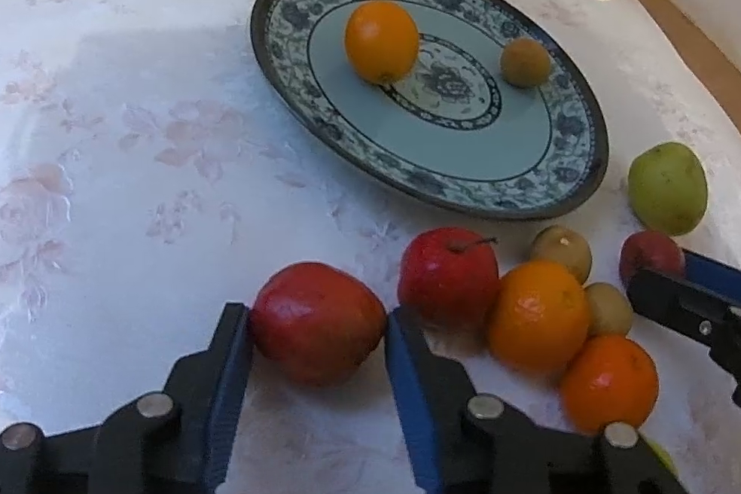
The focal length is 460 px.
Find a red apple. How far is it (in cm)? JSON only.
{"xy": [317, 340], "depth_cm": 10.6}
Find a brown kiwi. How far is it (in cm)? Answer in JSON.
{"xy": [525, 63], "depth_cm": 20.4}
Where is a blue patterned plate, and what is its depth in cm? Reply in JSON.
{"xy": [582, 106], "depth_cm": 20.7}
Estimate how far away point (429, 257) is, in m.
0.12
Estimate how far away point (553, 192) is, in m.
0.17
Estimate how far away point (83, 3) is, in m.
0.20
